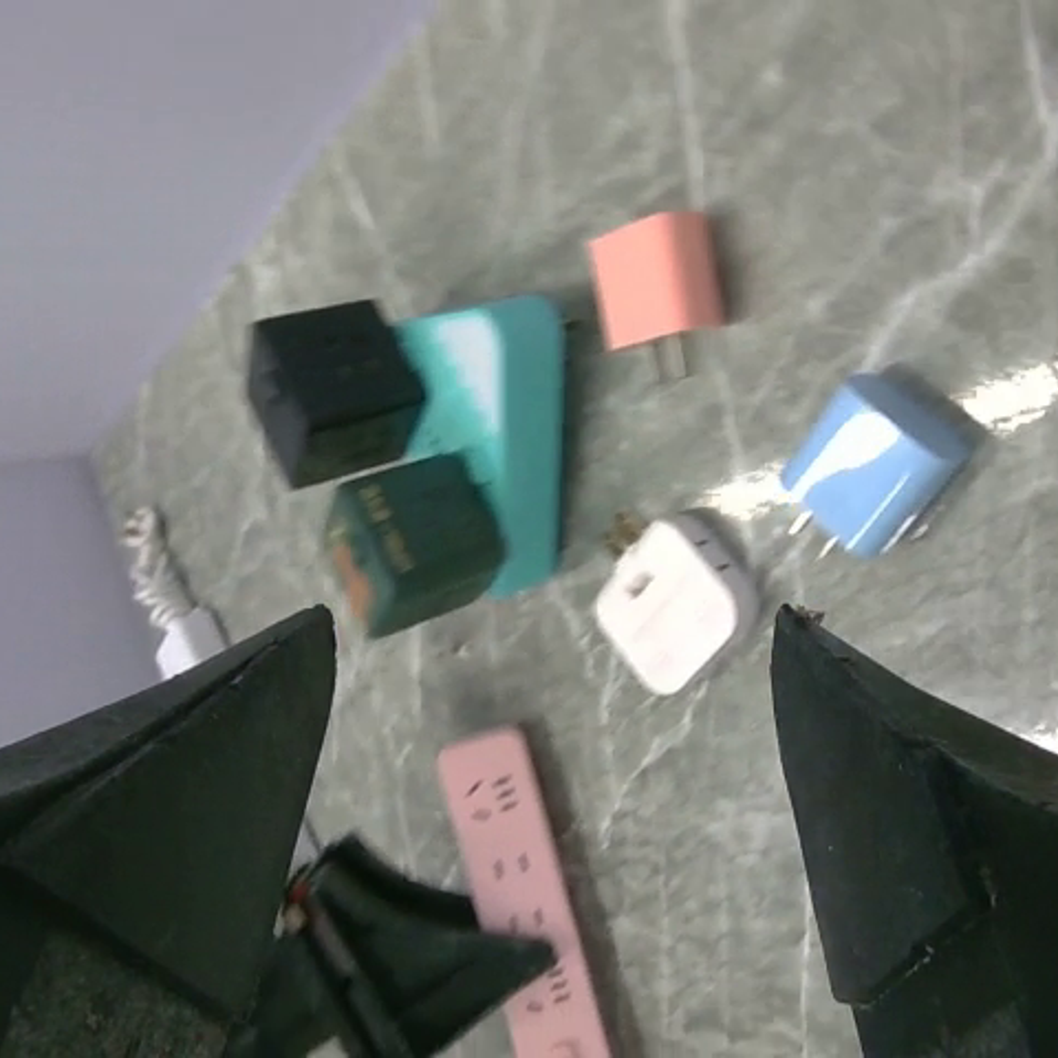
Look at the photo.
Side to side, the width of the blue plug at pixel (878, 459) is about 5.6 centimeters.
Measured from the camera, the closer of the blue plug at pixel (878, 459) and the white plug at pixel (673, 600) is the blue plug.
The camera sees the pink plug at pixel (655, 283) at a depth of 30.8 centimeters.
